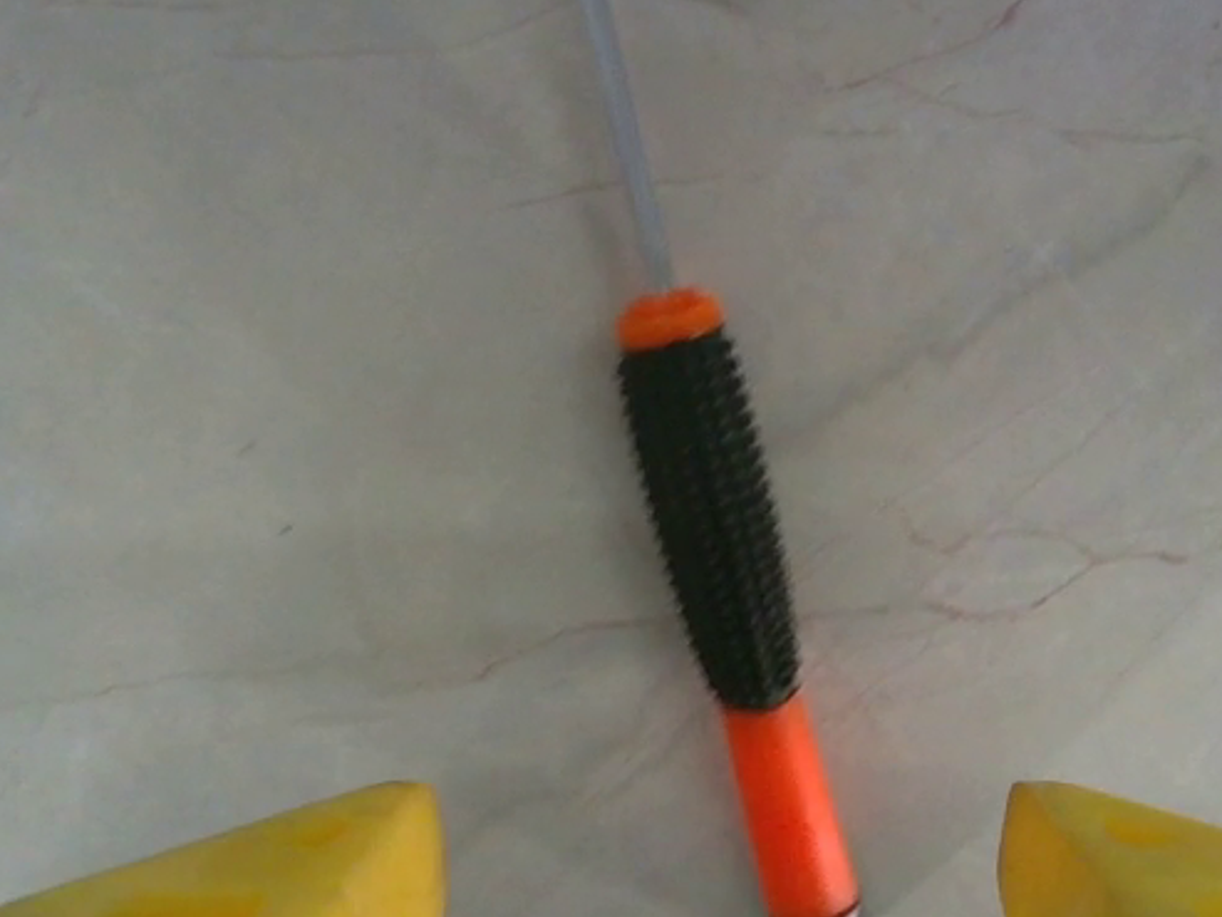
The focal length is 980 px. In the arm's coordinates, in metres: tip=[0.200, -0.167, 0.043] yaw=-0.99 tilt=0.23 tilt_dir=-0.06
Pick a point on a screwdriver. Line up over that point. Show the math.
Screwdriver: pixel (712, 521)
Going straight down, the gripper lands at: (690, 697)
Gap right in the picture ≈ 0.002 m
Gap up in the picture ≈ 0.026 m
Picture right, in the arm's axes = (cos(yaw), sin(yaw)) = (cos(-0.99), sin(-0.99)) = (0.549, -0.836)
Picture up, in the arm's axes = (-sin(yaw), cos(yaw)) = (0.836, 0.549)
Move = gap right · picture right + gap up · picture up = 0.002 · (0.549, -0.836) + 0.026 · (0.836, 0.549) = (0.023, 0.013) m
Goal = tip + move = (0.200, -0.167) + (0.023, 0.013) = (0.223, -0.154) m
Length of the move = √(0.023² + 0.013²) = 0.026 m
Lined up to begin with (within 0.02 m)? 0.026 ≥ 0.02, so no
